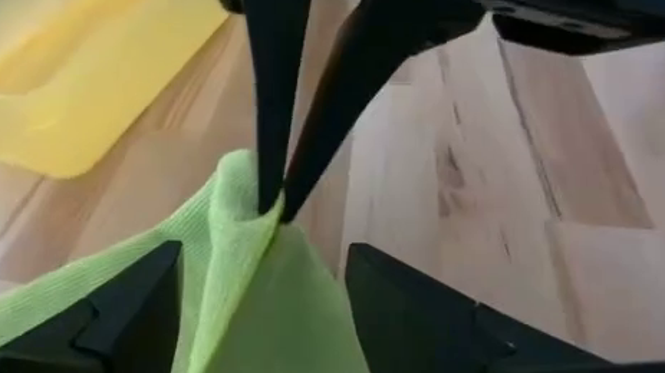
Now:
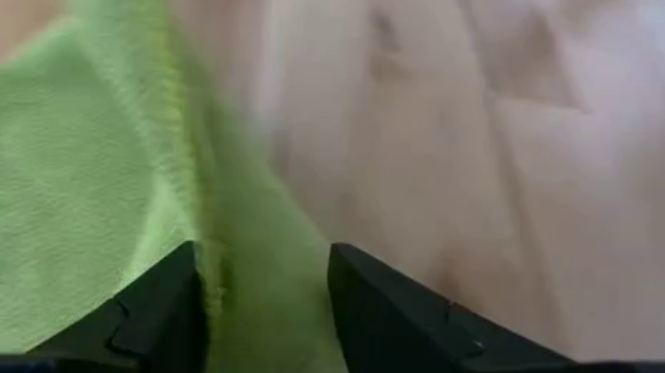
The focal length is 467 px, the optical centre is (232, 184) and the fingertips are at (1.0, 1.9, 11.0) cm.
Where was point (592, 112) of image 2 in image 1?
[655, 227]
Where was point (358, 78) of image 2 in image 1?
[428, 214]
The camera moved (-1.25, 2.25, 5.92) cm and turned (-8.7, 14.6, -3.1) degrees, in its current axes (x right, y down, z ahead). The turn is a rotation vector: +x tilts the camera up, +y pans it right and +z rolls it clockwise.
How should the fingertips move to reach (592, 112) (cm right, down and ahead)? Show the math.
In image 1: (655, 227)
Lens distortion: small
With the camera's turn undone = (655, 227) rotated by (8.7, -14.6, 3.1) degrees = (474, 171)
Disparity in x = 474 − 592 = -118 px
Pixels from centre = 474 − 232 = 242 px
Depth = (focal length × move right − pixels from centre × move ahead) / disparity = (467 × (-1.25) − 242 × 5.92) / (-118) = (-583.75 − 1432.64) / (-118) = -2016.39 / (-118) = 17.1 cm
Right of the camera ≈ 13.4 cm
Down from the camera ≈ -2.7 cm
Offset = (right, down, depth) − fingertips = (13.4, -2.7, 17.1) − (1.0, 1.9, 11.0) = (12.4, -4.6, 6.1) cm
Would closing now pinch that exact spot? no
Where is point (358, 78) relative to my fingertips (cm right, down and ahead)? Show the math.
In image 1: (428, 214)
Lens distortion: small
With the camera's turn undone = (428, 214) rotated by (8.7, -14.6, 3.1) degrees = (299, 150)
Disparity in y = 150 − 78 = 72 px
Pixels from centre = 150 − 184 = -34 px
Depth = (focal length × move down − pixels from centre × move ahead) / disparity = (467 × 2.25 − (-34) × 5.92) / 72 = (1050.75 − (-201.28)) / 72 = 1252.03 / 72 = 17.4 cm
Right of the camera = (x − centre x) × depth / focal length = (358 − 232) × 17.4 / 467 = 4.7 cm
Down from the camera = (y − centre y) × depth / focal length = (78 − 184) × 17.4 / 467 = -3.9 cm
Offset = (right, down, depth) − fingertips = (4.7, -3.9, 17.4) − (1.0, 1.9, 11.0) = (3.7, -5.8, 6.4) cm
Would closing now pinch that exact spot? no
